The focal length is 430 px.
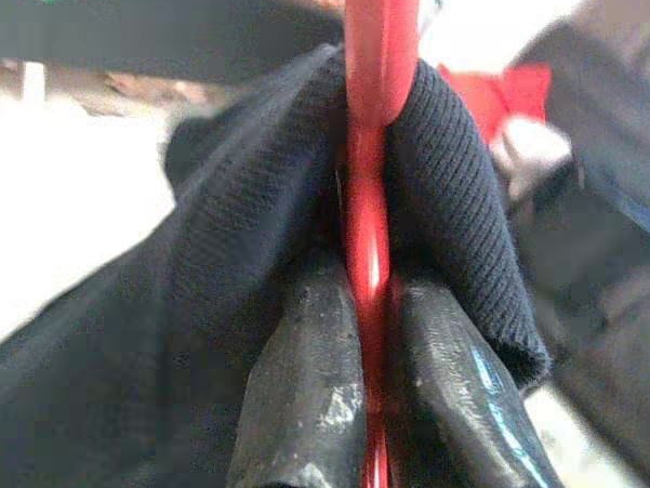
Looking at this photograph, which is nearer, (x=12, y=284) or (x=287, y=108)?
(x=287, y=108)

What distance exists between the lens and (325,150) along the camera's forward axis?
76 mm

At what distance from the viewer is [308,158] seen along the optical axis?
0.246 feet

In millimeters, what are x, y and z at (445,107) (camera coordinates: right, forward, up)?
(20, 71, 22)

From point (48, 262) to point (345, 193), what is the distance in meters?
1.008

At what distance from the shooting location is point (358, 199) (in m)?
0.077

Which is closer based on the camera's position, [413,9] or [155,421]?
[413,9]

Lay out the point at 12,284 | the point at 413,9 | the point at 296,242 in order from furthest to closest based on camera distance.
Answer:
1. the point at 12,284
2. the point at 296,242
3. the point at 413,9

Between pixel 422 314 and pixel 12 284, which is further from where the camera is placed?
pixel 12 284

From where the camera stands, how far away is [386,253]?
0.259 ft

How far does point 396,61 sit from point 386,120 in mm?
10

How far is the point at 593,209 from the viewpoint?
2.817ft

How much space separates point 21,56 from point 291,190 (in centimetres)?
117.9

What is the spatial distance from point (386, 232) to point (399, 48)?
0.031 m

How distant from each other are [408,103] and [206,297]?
0.163 ft

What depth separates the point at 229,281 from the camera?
0.259 feet

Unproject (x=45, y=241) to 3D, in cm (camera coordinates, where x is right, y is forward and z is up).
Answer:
(-59.6, 92.6, 0.4)

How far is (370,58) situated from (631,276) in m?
0.978

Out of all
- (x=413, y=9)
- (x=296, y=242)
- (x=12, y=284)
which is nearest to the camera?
(x=413, y=9)

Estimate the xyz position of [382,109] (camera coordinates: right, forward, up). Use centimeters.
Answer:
(0.9, 7.0, 2.2)

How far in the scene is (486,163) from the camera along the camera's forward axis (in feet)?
0.244

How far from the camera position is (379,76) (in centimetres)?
6.5

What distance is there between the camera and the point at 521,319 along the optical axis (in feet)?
0.250
